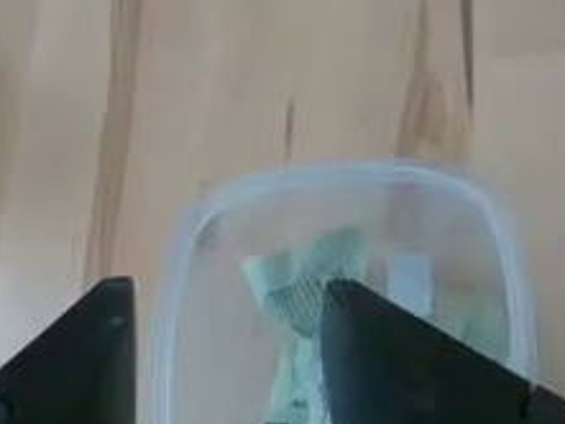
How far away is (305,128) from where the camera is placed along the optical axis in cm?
25.7

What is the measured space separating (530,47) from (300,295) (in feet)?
0.30

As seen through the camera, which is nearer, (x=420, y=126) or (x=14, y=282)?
(x=420, y=126)

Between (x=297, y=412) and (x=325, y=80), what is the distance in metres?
0.10

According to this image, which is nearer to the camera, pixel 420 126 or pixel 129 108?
pixel 420 126

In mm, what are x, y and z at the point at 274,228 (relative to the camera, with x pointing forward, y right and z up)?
(253, -3, -5)

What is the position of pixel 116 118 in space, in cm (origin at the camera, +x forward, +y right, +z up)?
(29.2, -6.0, 3.4)

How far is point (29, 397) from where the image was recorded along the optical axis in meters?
0.07

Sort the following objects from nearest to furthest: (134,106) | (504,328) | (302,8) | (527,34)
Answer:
(504,328)
(527,34)
(302,8)
(134,106)

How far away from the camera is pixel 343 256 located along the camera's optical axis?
9.29 inches

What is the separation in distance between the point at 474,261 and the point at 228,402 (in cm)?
8.0

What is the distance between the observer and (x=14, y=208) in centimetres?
30.3

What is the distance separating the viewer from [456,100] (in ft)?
0.78

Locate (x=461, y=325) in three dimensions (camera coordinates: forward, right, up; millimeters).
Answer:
(218, 44, -28)

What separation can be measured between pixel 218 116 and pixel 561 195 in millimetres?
108

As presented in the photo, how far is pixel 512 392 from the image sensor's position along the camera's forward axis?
7.9cm

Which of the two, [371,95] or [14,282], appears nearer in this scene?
[371,95]

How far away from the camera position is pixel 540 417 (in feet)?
0.24

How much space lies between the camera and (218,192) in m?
0.27

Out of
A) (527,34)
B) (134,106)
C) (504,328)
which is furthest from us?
(134,106)

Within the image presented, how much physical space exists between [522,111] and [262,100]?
7.9cm

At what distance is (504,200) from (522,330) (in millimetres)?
35

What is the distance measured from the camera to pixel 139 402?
25.7cm
